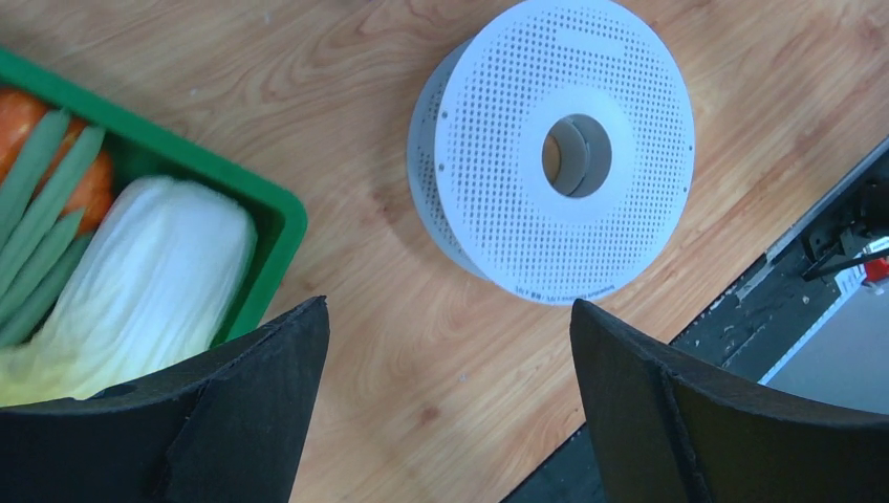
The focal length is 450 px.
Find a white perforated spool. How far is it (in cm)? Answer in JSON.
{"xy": [566, 58], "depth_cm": 28.3}
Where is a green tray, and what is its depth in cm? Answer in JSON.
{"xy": [149, 152], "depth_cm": 23.7}
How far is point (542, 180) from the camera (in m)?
0.291
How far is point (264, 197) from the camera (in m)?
0.240
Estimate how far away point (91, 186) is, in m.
0.222
